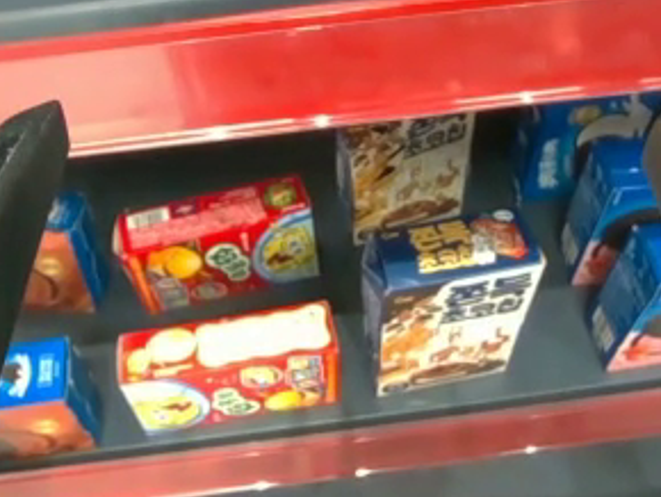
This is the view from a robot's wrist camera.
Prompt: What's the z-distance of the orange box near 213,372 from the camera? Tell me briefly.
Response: Maybe 52.7 cm.

